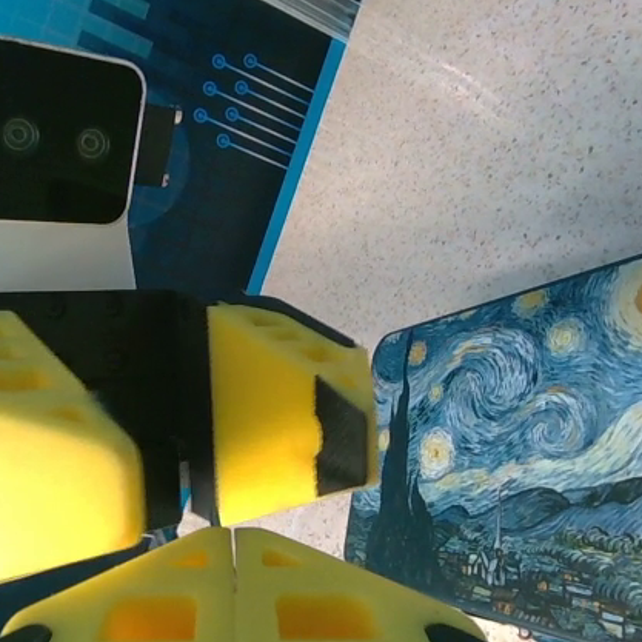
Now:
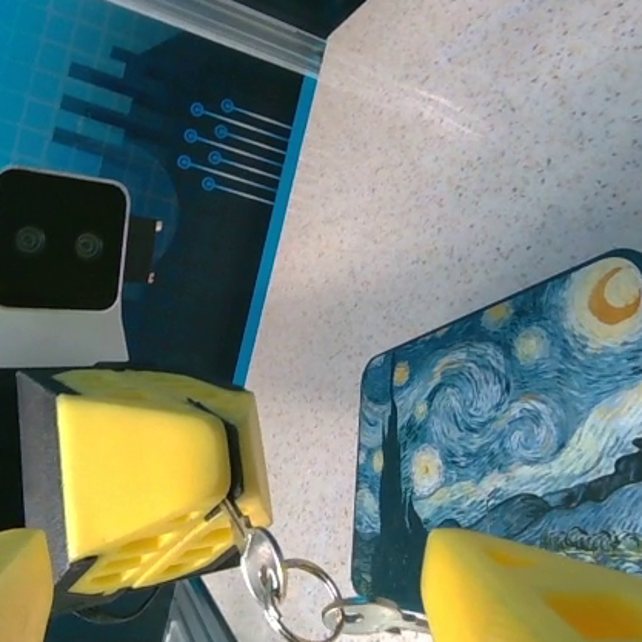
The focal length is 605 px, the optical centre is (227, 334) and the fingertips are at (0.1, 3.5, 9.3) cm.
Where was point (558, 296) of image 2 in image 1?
[601, 288]
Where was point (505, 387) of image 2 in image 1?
[532, 377]
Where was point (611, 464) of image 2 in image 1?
out of view
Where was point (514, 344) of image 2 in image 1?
[547, 333]
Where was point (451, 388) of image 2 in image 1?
[472, 373]
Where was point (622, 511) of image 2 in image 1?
out of view
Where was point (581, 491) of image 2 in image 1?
[605, 491]
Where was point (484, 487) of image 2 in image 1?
[498, 476]
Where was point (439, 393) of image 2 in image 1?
[458, 377]
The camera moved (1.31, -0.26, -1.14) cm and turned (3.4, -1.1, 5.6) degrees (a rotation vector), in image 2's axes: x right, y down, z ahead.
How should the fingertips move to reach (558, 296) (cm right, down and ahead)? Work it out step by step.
Same point in image 1: (601, 288)
Lens distortion: small
Without the rotation = (601, 288) rotated by (-3.4, 1.1, -5.6) degrees = (611, 287)
Shift in x = 611 - 558 = 53 px
Pixels from centre = 611 - 227 = 384 px
Depth = (focal length * move right - pixels from centre * move ahead) / shift = (605 * 1.31 - 384 * (-1.14)) / 53 = (792.55 - (-437.76)) / 53 = 1230.31 / 53 = 23.2 cm
Right of the camera = (x - centre x) * depth / focal length = (558 - 227) * 23.2 / 605 = 12.7 cm
Down from the camera = (y - centre y) * depth / focal length = (296 - 334) * 23.2 / 605 = -1.5 cm
Offset = (right, down, depth) - fingertips = (12.7, -1.5, 23.2) - (0.1, 3.5, 9.3) = (12.6, -5.0, 13.9) cm
Is that point where the fingertips would close? no
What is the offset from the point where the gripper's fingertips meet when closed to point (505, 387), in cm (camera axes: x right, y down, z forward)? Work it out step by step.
Same point in image 1: (532, 377)
Lens distortion: small
Without the rotation = (532, 377) rotated by (-3.4, 1.1, -5.6) degrees = (553, 383)
Shift in x = 553 - 505 = 48 px
Pixels from centre = 553 - 227 = 326 px
Depth = (focal length * move right - pixels from centre * move ahead) / shift = (605 * 1.31 - 326 * (-1.14)) / 48 = (792.55 - (-371.64)) / 48 = 1164.19 / 48 = 24.3 cm
Right of the camera = (x - centre x) * depth / focal length = (505 - 227) * 24.3 / 605 = 11.2 cm
Down from the camera = (y - centre y) * depth / focal length = (387 - 334) * 24.3 / 605 = 2.1 cm
Offset = (right, down, depth) - fingertips = (11.2, 2.1, 24.3) - (0.1, 3.5, 9.3) = (11.1, -1.4, 15.0) cm
Is that point where the fingertips would close? no
